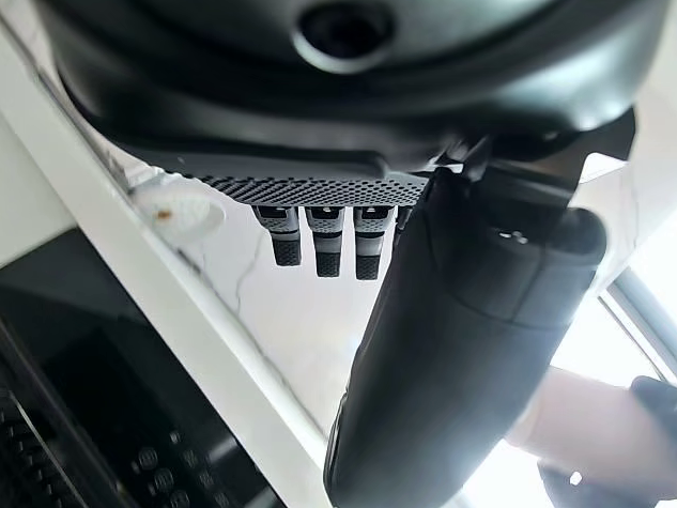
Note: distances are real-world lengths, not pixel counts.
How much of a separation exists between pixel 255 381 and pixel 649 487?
0.317 m

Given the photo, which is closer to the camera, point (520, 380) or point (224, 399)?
point (520, 380)

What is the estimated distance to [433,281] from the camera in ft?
0.220

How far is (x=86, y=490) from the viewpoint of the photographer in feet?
0.960

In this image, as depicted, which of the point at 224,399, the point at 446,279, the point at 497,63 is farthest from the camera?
the point at 224,399

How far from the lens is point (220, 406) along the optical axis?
0.291m

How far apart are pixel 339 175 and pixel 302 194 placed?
4.1cm

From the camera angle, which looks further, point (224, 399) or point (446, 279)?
point (224, 399)

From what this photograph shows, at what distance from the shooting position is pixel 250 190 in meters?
0.100

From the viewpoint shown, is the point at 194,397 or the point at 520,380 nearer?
the point at 520,380

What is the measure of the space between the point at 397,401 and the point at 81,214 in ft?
1.179

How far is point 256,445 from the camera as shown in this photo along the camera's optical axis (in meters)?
0.286

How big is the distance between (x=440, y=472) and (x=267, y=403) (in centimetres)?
22.2

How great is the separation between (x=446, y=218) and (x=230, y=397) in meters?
0.288

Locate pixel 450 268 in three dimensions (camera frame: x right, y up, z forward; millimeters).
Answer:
(23, -3, 64)

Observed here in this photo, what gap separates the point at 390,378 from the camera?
84mm

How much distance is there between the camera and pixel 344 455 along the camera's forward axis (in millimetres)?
108

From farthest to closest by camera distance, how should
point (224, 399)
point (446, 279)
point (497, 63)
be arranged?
point (224, 399) > point (446, 279) > point (497, 63)

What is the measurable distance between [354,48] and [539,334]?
2.41 inches

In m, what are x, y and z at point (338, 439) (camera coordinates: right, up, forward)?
(0.000, -0.065, 0.111)

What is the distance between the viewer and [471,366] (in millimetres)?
70

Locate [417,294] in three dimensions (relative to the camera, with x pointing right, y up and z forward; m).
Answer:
(0.018, -0.009, 0.071)

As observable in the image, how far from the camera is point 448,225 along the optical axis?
0.205 ft
